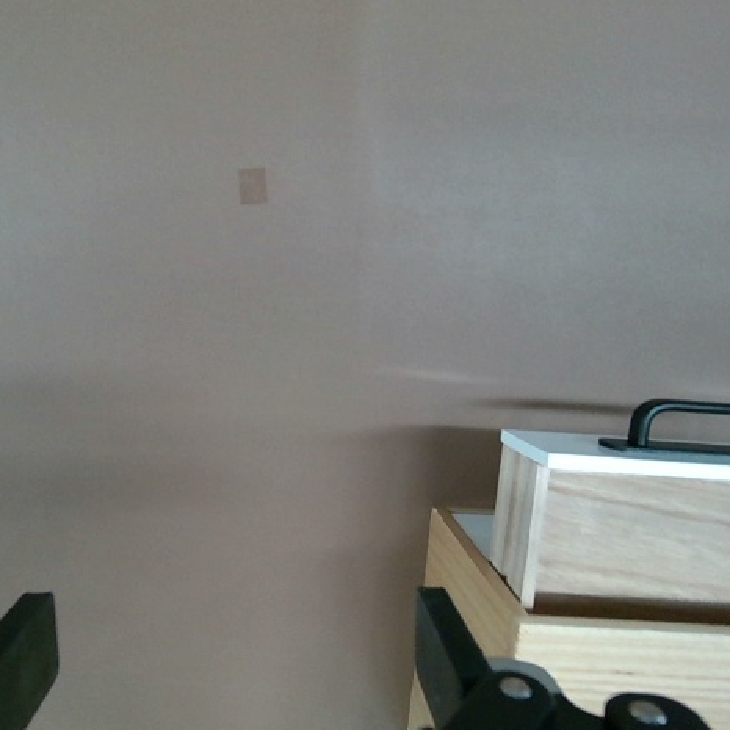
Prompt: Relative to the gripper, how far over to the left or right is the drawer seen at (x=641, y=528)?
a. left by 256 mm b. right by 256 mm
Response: b

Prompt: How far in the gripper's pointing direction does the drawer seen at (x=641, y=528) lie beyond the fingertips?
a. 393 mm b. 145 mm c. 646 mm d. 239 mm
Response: d

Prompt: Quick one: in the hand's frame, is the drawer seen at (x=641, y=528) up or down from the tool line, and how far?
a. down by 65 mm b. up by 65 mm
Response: a

